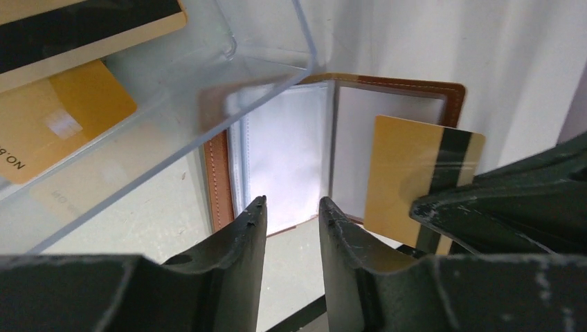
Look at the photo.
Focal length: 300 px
- Compared with panning right, does panning the camera left carry more or less chance of the gold credit card near (x=424, y=155) blocking the middle of the view?
A: more
B: less
- B
- Turned upside down, would this picture show the gold credit card near (x=424, y=155) on the gripper's left?
A: yes
B: no
- A
